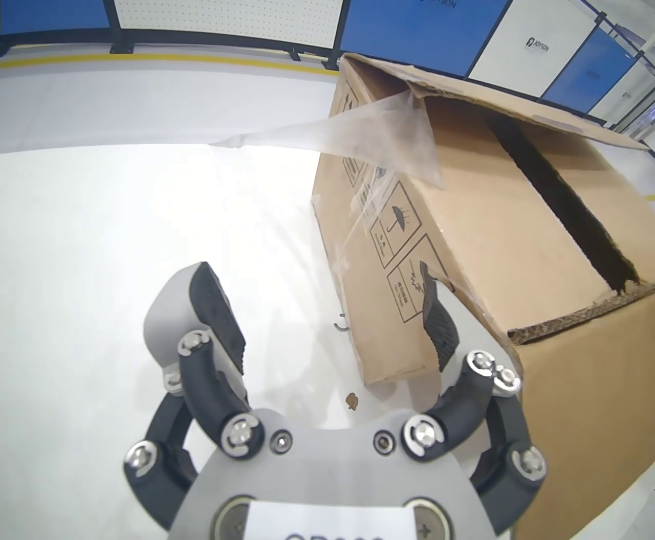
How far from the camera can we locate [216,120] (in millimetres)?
1302

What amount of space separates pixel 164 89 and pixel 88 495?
185.5 centimetres

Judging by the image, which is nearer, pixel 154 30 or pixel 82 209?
pixel 82 209

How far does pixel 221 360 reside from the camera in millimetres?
81

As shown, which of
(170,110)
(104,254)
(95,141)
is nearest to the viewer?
(104,254)

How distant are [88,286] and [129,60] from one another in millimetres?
2030

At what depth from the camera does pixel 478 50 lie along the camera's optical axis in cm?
214.1

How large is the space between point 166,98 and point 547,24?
134.33 inches

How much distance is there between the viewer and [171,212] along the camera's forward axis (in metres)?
0.266

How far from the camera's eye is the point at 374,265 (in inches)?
7.19

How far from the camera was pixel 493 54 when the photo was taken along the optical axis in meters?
2.201

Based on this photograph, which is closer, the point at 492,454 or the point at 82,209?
the point at 492,454

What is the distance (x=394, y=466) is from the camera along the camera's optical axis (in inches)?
2.21

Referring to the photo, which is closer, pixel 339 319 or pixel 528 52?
pixel 339 319

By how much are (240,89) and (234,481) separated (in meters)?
1.955

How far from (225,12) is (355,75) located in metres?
2.130

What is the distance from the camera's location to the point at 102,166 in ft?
0.887

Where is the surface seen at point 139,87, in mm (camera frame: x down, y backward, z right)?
(-1023, -1273, -1095)

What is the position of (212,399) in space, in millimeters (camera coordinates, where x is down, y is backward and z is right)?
(36, -66, -34)

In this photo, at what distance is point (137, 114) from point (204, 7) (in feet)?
3.008

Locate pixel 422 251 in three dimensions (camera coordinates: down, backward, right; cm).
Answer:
(-1.0, -12.9, 4.6)

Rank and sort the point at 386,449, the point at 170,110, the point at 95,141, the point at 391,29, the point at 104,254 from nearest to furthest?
the point at 386,449, the point at 104,254, the point at 95,141, the point at 170,110, the point at 391,29

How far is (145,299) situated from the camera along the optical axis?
0.713 feet
